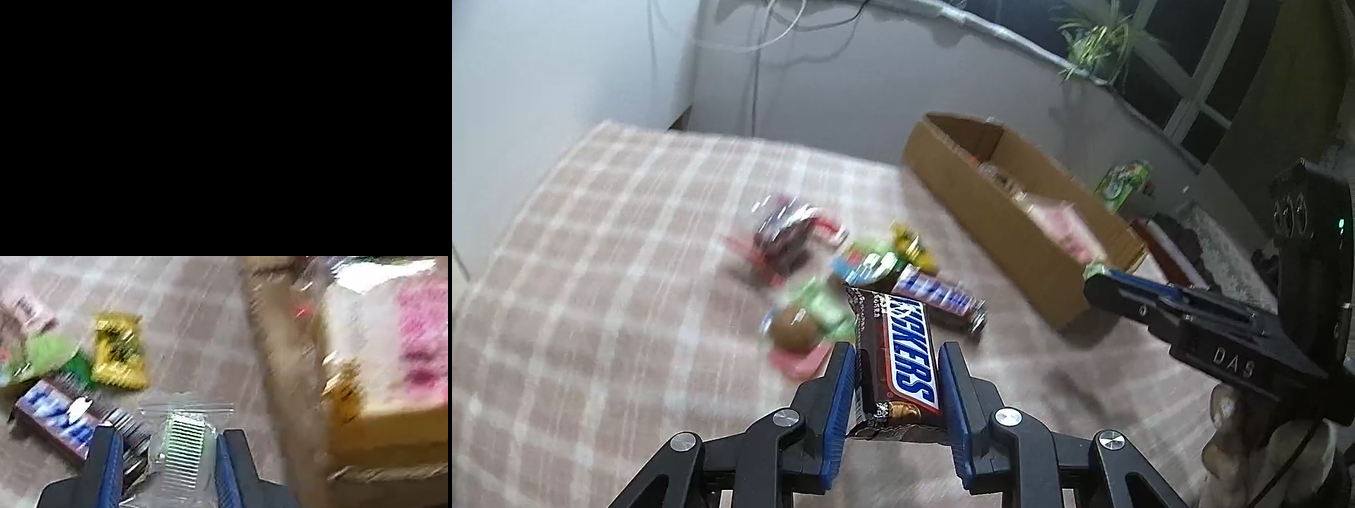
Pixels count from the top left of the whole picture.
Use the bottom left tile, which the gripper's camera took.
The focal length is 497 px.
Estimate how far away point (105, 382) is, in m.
0.262
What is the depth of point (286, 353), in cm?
25.5
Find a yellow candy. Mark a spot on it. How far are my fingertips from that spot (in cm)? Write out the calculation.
Where the fingertips would meet: pixel (166, 454), depth ~ 12.9 cm
Yellow candy: pixel (118, 353), depth ~ 26.4 cm
Forward = object depth - fingertip depth = 26.4 - 12.9 = 13.5 cm
Right of the fingertips ~ -2.5 cm
Down from the fingertips ~ -1.7 cm
Distance = sqrt(forward**2 + right**2 + down**2) = sqrt(13.5**2 + (-2.5)**2 + (-1.7)**2) = 13.8 cm
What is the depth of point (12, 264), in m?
0.348
